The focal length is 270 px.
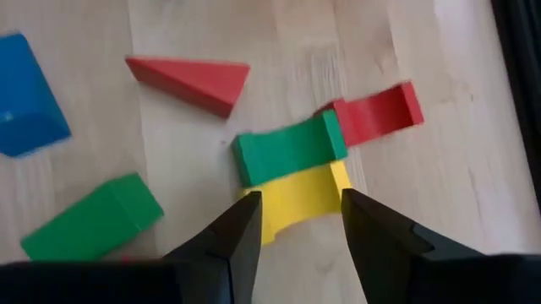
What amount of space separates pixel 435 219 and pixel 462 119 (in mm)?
86

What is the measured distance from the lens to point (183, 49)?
0.560 feet

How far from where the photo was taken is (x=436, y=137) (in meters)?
0.211

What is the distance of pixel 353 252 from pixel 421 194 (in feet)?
0.460

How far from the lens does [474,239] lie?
20.7cm

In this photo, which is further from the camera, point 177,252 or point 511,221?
point 511,221

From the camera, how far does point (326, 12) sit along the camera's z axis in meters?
0.201

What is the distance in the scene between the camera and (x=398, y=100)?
0.579 feet

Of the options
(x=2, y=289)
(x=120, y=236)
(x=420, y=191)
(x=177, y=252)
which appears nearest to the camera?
(x=2, y=289)

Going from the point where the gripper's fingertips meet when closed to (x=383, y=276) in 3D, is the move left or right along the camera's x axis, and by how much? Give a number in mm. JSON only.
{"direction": "right", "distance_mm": 18}

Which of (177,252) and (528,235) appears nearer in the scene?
(177,252)

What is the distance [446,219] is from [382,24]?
15.9 centimetres

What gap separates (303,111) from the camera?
0.186m

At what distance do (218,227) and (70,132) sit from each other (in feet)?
0.420

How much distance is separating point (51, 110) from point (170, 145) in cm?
6.0

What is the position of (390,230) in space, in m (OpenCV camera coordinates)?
(0.030, 0.020, 0.069)

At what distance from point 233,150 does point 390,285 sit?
11.9 centimetres

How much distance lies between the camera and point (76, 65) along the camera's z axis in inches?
6.07

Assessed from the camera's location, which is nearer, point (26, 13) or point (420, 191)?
point (26, 13)

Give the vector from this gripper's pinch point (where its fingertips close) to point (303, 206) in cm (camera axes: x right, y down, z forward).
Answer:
(0.9, 1.3, 5.2)

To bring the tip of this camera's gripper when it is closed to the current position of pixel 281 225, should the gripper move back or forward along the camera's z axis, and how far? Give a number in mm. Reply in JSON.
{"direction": "forward", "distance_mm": 44}

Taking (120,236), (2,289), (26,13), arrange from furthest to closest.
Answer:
1. (26,13)
2. (120,236)
3. (2,289)

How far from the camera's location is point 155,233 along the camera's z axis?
15.3 cm

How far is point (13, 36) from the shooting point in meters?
0.144

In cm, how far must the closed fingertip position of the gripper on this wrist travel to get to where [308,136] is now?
6.3

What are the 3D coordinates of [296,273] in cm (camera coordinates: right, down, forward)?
(1.5, 7.5, 17.0)

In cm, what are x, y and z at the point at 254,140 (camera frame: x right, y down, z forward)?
(-0.9, -0.7, 15.1)
